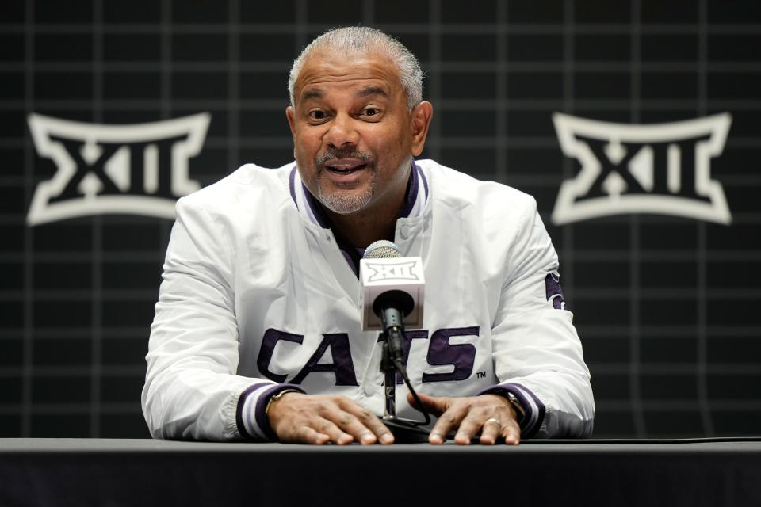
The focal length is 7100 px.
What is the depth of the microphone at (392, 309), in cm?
826.2
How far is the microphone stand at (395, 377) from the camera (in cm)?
824.9
